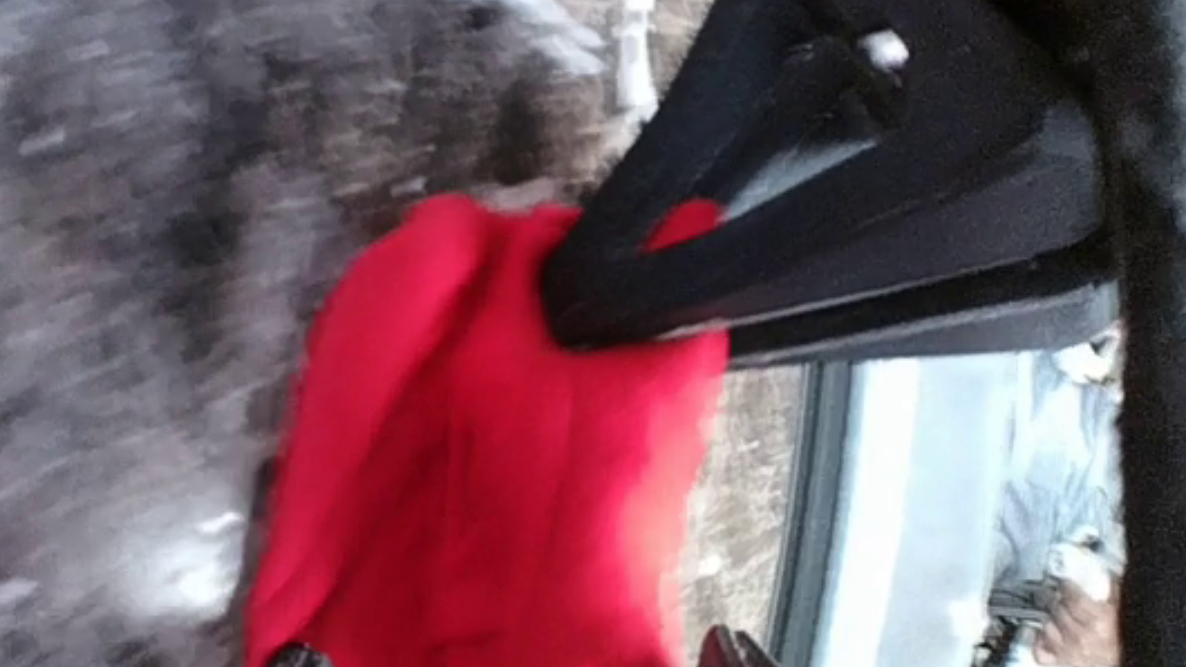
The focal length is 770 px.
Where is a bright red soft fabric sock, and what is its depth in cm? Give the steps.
Pixel: (479, 513)
Edges: (284, 439), (683, 523)
Span in the image = sqrt((683 - 284)**2 + (523 - 439)**2) = 408 px
Actual span ~ 5.4 cm
Depth = focal length * actual span / span in the image = 770 * 5.4 / 408 = 10.2 cm
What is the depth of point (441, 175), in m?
0.117
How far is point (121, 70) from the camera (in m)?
0.081
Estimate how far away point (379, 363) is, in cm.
9.9
